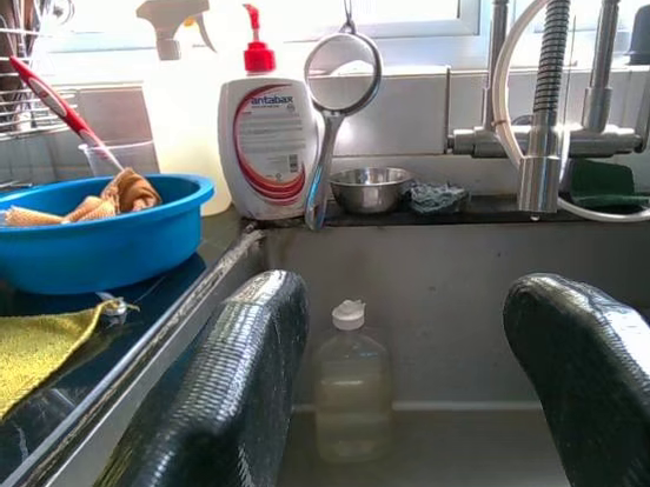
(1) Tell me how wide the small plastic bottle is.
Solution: 8.4 cm
